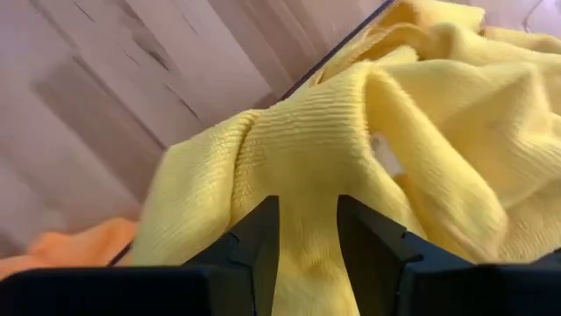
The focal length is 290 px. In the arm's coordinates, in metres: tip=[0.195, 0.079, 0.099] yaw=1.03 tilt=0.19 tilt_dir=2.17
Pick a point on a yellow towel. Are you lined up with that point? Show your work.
Yellow towel: pixel (308, 207)
Going straight down, the gripper lands at: (312, 205)
Error right in the image ≈ -0.001 m
Error up in the image ≈ -0.002 m
Image right, in the arm's axes = (cos(yaw), sin(yaw)) = (cos(1.03), sin(1.03)) = (0.515, 0.857)
Image up, in the arm's axes = (-sin(yaw), cos(yaw)) = (-0.857, 0.515)
Move = error right × image right + error up × image up = -0.001 × (0.515, 0.857) + (-0.002) × (-0.857, 0.515) = (0.001, -0.002) m
Target = tip + move = (0.195, 0.079) + (0.001, -0.002) = (0.196, 0.077) m
Length of the move = √(0.001² + (-0.002)²) = 0.002 m
Lined up (within 0.02 m)? 0.002 < 0.02, so yes
